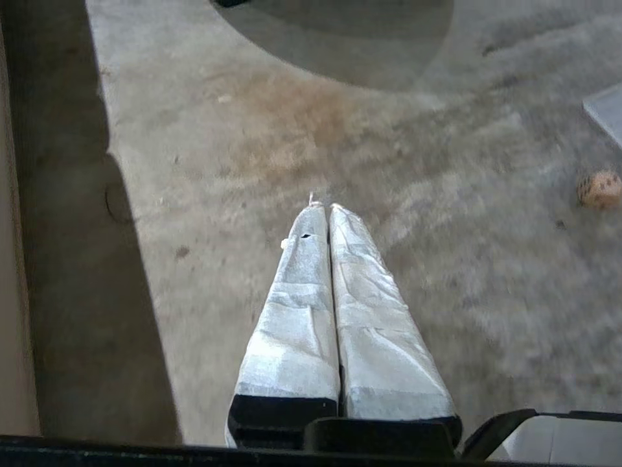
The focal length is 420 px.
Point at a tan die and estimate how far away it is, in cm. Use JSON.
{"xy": [599, 188], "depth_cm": 72.8}
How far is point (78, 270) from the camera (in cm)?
73.6
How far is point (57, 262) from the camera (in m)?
0.743
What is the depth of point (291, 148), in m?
0.828
